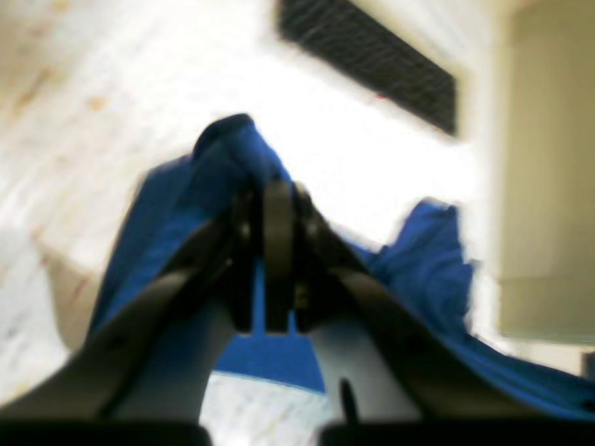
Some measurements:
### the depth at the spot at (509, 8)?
approx. 89.2 cm

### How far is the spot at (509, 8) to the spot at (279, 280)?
approx. 107.9 cm

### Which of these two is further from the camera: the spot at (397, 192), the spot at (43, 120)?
the spot at (397, 192)

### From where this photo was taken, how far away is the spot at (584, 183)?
approx. 65.8 cm

